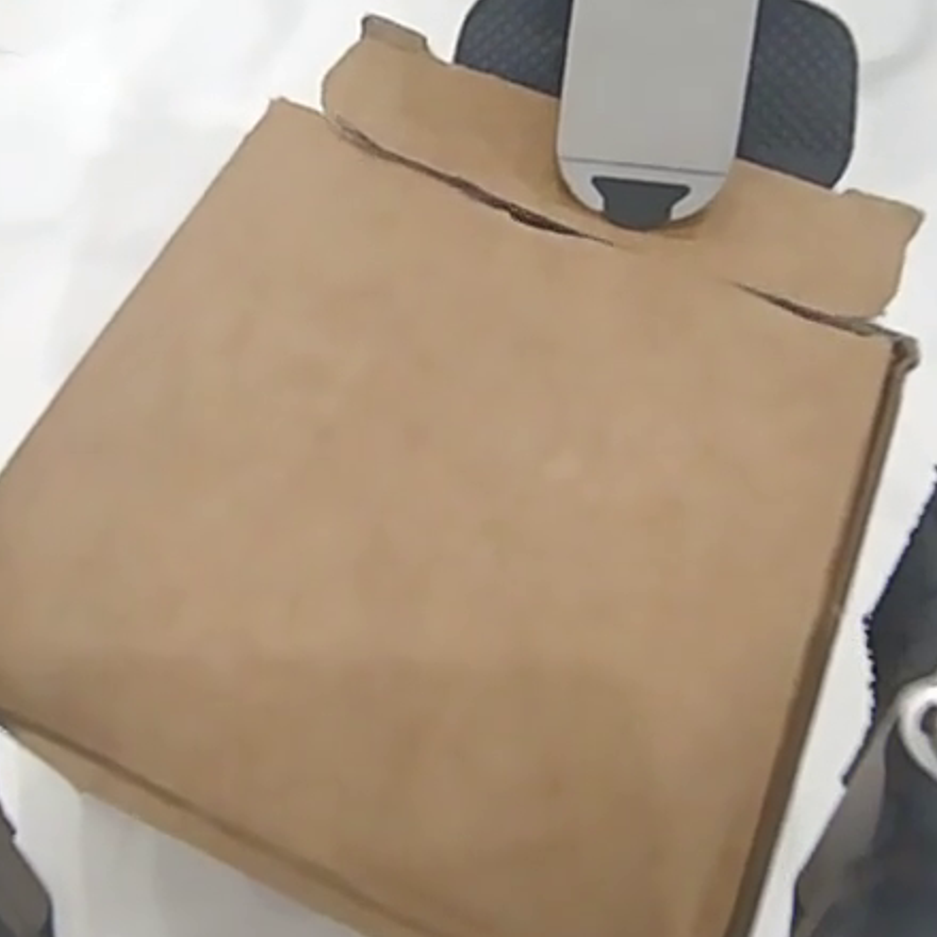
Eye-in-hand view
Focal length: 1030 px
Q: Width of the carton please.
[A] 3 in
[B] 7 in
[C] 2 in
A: [A]
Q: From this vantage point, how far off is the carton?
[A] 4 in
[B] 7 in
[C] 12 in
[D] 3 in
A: [A]
